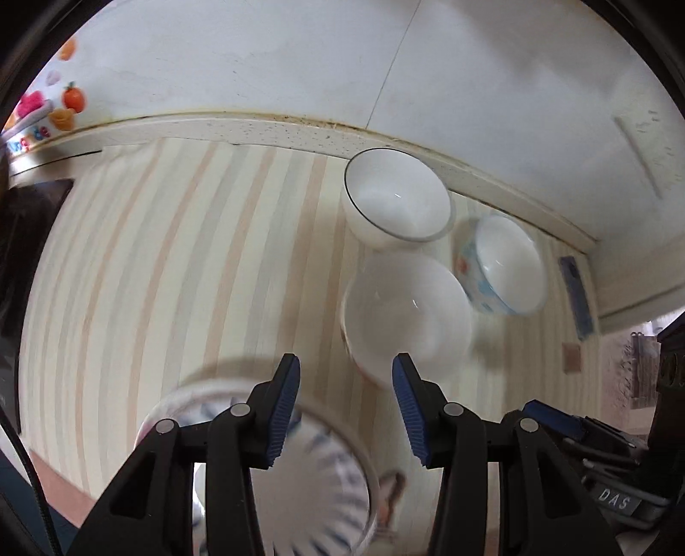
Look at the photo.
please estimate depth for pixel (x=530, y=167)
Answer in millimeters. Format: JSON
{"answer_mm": 268}
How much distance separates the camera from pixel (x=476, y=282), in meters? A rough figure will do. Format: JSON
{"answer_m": 0.26}
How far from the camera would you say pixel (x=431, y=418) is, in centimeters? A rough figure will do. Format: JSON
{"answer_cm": 7}
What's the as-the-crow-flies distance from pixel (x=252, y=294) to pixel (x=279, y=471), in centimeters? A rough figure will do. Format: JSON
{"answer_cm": 17}
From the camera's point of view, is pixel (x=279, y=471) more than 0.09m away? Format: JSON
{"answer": true}
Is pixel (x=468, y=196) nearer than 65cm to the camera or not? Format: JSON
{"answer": true}
